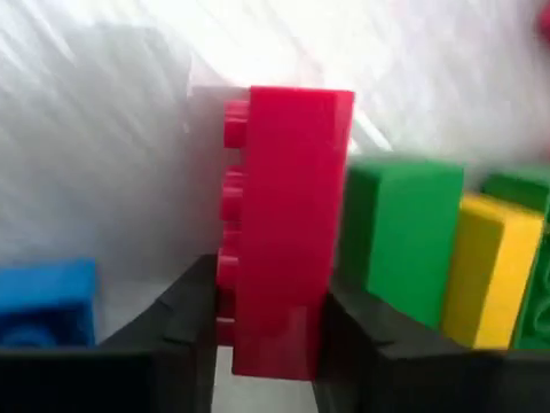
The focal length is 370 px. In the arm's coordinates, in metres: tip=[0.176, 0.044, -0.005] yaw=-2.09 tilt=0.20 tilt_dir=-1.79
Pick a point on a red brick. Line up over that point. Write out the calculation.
Red brick: at (287, 207)
Going straight down, the gripper lands at: (258, 269)
Error right in the image ~ -0.001 m
Error up in the image ~ 0.027 m
Image right, in the arm's axes = (cos(yaw), sin(yaw)) = (cos(-2.09), sin(-2.09)) = (-0.496, -0.868)
Image up, in the arm's axes = (-sin(yaw), cos(yaw)) = (0.868, -0.496)
Move = error right * image right + error up * image up = -0.001 * (-0.496, -0.868) + 0.027 * (0.868, -0.496) = (0.024, -0.013) m
Target = tip + move = (0.176, 0.044) + (0.024, -0.013) = (0.200, 0.031) m
Length of the move = sqrt(0.024**2 + (-0.013)**2) = 0.027 m
Already lined up (within 0.02 m)? 0.027 >= 0.02, so no
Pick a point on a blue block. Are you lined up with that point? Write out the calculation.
Blue block: at (12, 301)
Going straight down, the gripper lands at: (258, 269)
Error right in the image ~ -0.060 m
Error up in the image ~ 0.006 m (as if seen from straight overhead; perspective puts the point's pixel below the landing spot)
Image right, in the arm's axes = (cos(yaw), sin(yaw)) = (cos(-2.09), sin(-2.09)) = (-0.496, -0.868)
Image up, in the arm's axes = (-sin(yaw), cos(yaw)) = (0.868, -0.496)
Move = error right * image right + error up * image up = -0.060 * (-0.496, -0.868) + 0.006 * (0.868, -0.496) = (0.035, 0.049) m
Target = tip + move = (0.176, 0.044) + (0.035, 0.049) = (0.211, 0.093) m
Length of the move = sqrt(0.035**2 + 0.049**2) = 0.060 m
Lined up (within 0.02 m)? 0.060 >= 0.02, so no
